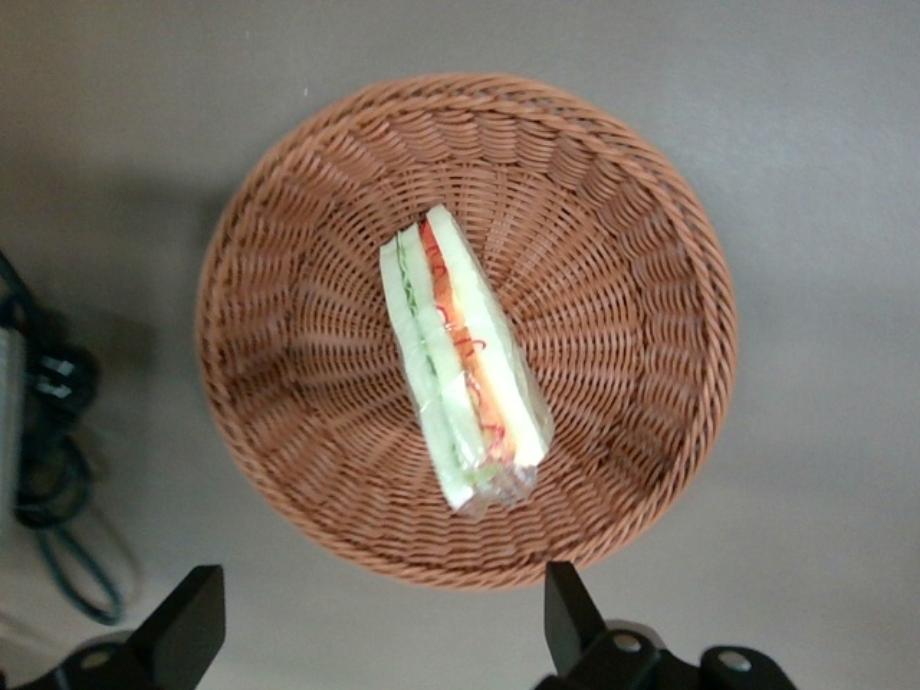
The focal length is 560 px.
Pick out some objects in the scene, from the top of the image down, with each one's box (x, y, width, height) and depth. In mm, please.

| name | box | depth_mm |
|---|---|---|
| brown wicker basket | [197, 75, 539, 513] | 329 |
| wrapped sandwich | [380, 206, 173, 310] | 246 |

